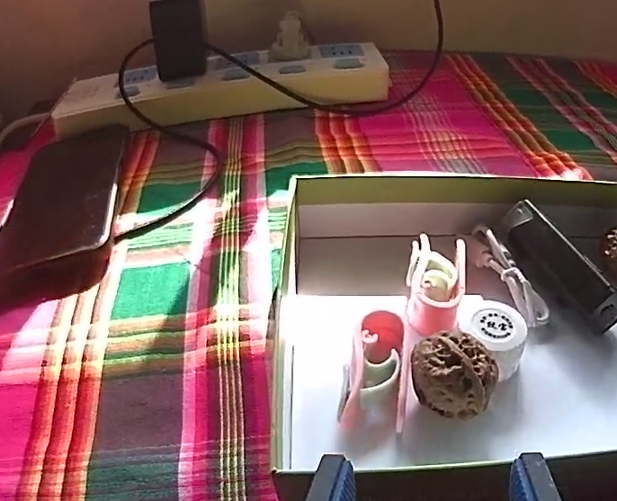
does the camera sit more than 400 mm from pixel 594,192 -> No.
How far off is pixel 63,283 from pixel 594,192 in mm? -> 266 mm.
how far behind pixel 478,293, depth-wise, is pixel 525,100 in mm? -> 183 mm.
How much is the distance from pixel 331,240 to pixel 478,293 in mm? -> 75 mm.
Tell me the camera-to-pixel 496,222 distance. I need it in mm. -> 257 mm.
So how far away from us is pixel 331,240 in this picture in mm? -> 266 mm.
